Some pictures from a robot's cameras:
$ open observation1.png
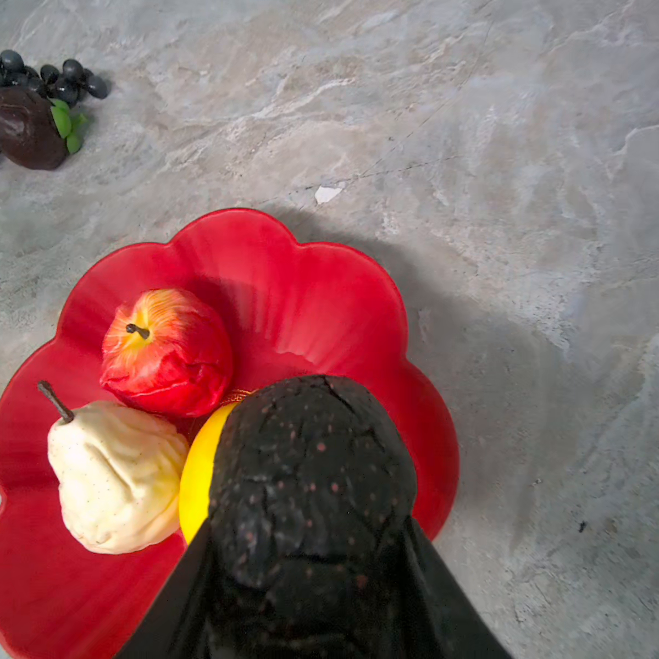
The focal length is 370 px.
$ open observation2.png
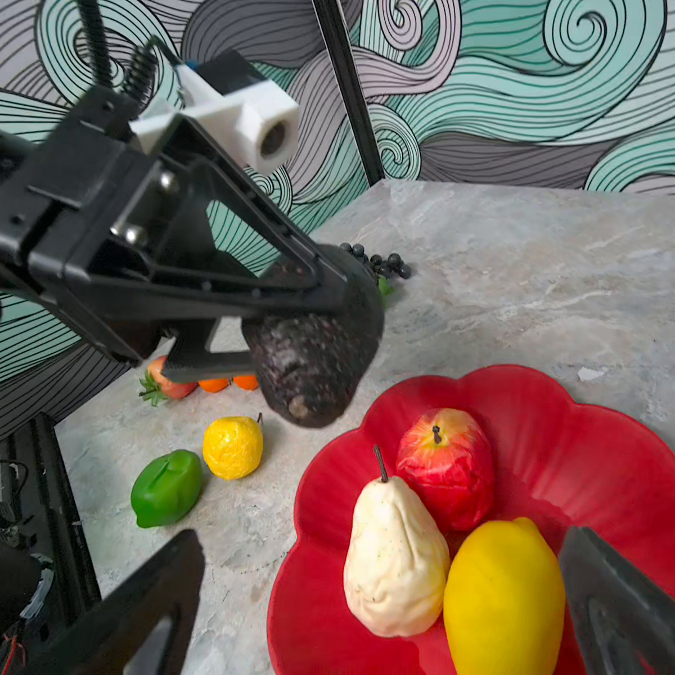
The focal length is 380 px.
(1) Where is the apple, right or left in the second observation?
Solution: Right
